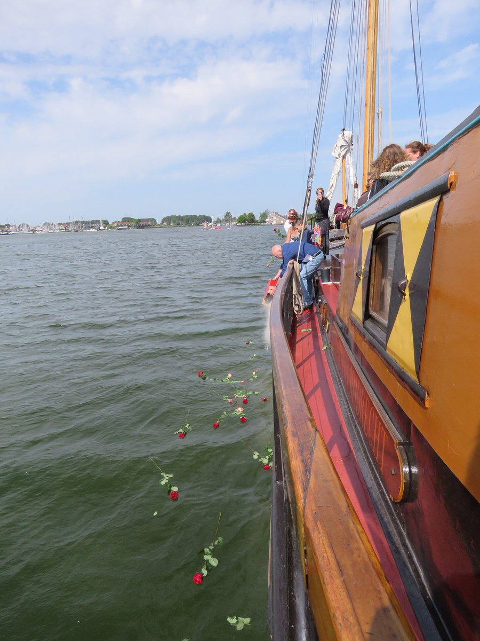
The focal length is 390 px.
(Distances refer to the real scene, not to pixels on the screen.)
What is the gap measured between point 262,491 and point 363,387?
2.08 m

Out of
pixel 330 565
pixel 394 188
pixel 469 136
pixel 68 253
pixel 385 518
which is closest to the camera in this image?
pixel 330 565

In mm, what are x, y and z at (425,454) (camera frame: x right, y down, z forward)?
(855, 615, 1776)

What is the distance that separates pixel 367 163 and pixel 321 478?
9835 millimetres

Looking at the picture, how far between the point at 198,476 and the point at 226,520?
0.84 meters

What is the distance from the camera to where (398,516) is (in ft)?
7.04

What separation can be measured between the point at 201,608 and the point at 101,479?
2180 mm

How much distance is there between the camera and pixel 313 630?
1.69 metres

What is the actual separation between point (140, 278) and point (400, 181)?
22.0m

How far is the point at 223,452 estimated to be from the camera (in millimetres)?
5117

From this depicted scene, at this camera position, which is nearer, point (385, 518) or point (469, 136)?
point (469, 136)

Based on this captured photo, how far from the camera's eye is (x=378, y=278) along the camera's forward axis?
3.16 metres

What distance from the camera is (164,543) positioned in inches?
148

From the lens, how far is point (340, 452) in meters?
3.05

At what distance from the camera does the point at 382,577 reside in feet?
3.43

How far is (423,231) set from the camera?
5.98 ft

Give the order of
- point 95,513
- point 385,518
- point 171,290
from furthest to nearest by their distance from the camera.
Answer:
point 171,290 → point 95,513 → point 385,518

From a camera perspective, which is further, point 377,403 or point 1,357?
point 1,357

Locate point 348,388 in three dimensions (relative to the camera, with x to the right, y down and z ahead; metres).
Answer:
(1.06, 0.67, 3.80)

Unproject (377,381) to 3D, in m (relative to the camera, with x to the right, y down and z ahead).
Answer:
(0.96, 0.42, 2.69)

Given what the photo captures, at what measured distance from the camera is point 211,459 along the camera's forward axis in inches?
197

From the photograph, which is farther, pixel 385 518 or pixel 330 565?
pixel 385 518

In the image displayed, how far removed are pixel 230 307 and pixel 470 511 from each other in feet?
40.9
